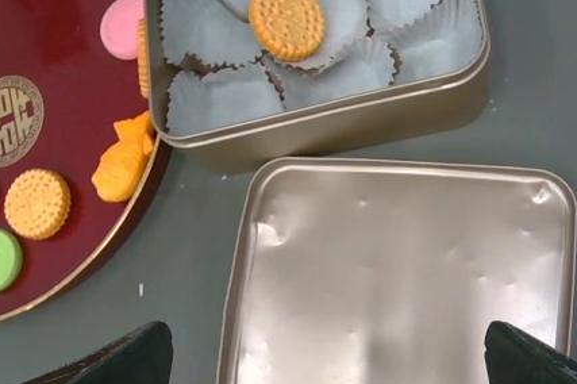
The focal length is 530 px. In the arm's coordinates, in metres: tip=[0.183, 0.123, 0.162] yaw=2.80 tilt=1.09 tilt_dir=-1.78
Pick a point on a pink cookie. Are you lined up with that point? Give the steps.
Pink cookie: pixel (122, 15)
Where the gripper would land if lowered straight down: (399, 352)
Error right in the image ≈ -0.185 m
Error up in the image ≈ 0.231 m
Image right, in the arm's axes = (cos(yaw), sin(yaw)) = (cos(2.80), sin(2.80)) = (-0.942, 0.335)
Image up, in the arm's axes = (-sin(yaw), cos(yaw)) = (-0.335, -0.942)
Move = error right * image right + error up * image up = -0.185 * (-0.942, 0.335) + 0.231 * (-0.335, -0.942) = (0.097, -0.280) m
New position = tip + move = (0.183, 0.123) + (0.097, -0.280) = (0.280, -0.157) m
Distance to move = sqrt(0.097^2 + (-0.280)^2) = 0.296 m
Lined up (within 0.02 m)? 0.296 >= 0.02, so no
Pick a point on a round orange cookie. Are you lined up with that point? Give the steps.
Round orange cookie: pixel (38, 196)
Where the gripper would land if lowered straight down: (399, 352)
Error right in the image ≈ -0.239 m
Error up in the image ≈ 0.104 m
Image right, in the arm's axes = (cos(yaw), sin(yaw)) = (cos(2.80), sin(2.80)) = (-0.942, 0.335)
Image up, in the arm's axes = (-sin(yaw), cos(yaw)) = (-0.335, -0.942)
Move = error right * image right + error up * image up = -0.239 * (-0.942, 0.335) + 0.104 * (-0.335, -0.942) = (0.190, -0.178) m
New position = tip + move = (0.183, 0.123) + (0.190, -0.178) = (0.373, -0.055) m
Distance to move = sqrt(0.190^2 + (-0.178)^2) = 0.260 m
Lined up (within 0.02 m)? 0.260 >= 0.02, so no
